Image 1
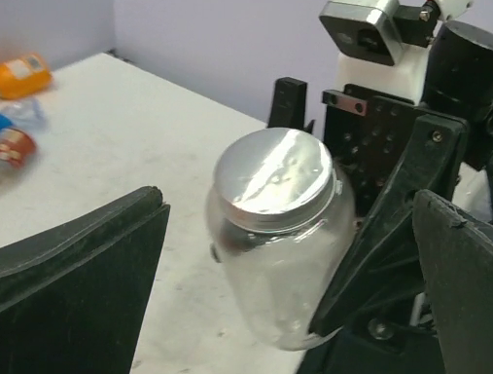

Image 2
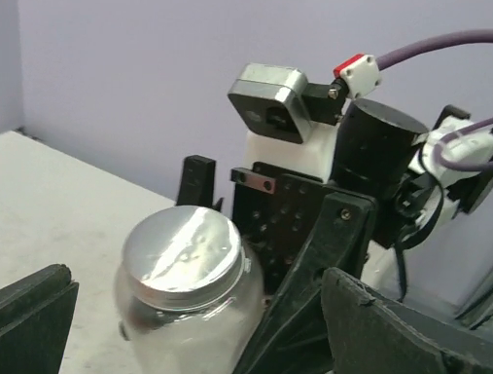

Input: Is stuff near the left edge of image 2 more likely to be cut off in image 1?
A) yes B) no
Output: B
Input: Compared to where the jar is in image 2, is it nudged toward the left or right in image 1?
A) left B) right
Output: B
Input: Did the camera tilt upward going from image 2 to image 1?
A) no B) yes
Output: A
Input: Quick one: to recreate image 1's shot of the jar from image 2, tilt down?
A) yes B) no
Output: A
